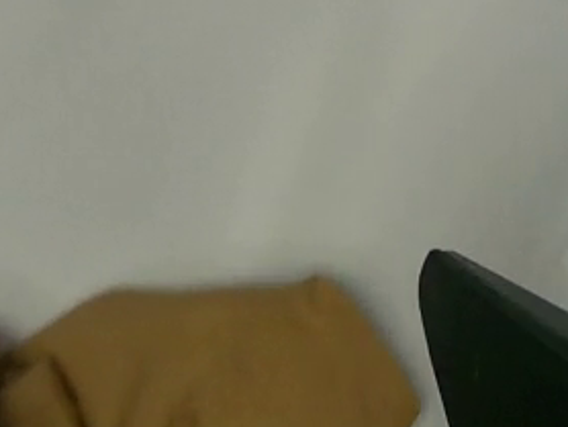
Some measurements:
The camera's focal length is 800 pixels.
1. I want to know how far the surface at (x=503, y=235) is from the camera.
Roughly 19.2in from the viewpoint.
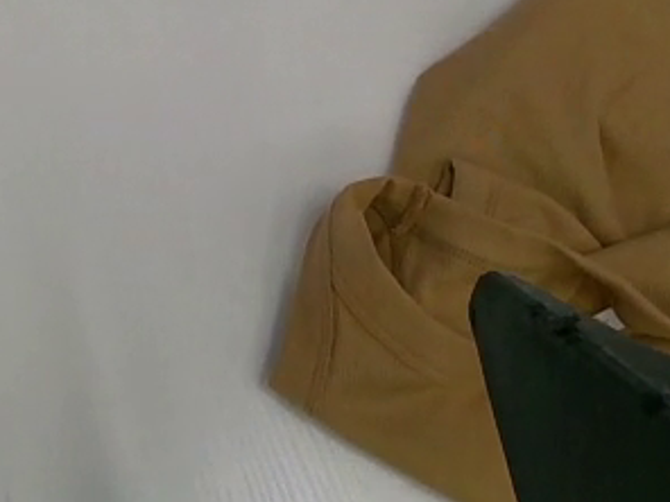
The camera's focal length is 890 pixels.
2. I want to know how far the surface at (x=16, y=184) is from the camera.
Roughly 15.5in from the viewpoint.
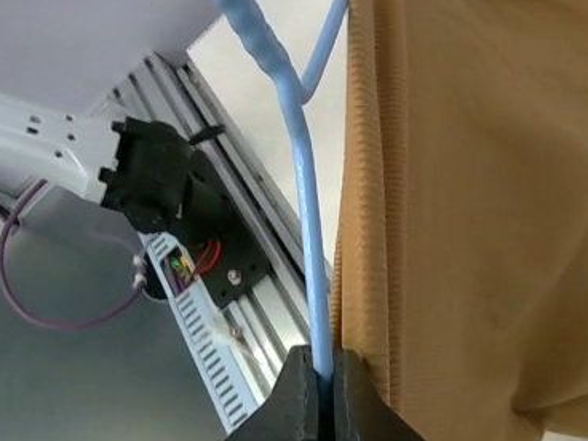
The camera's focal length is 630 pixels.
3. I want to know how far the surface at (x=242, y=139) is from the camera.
Roughly 28.2in from the viewpoint.
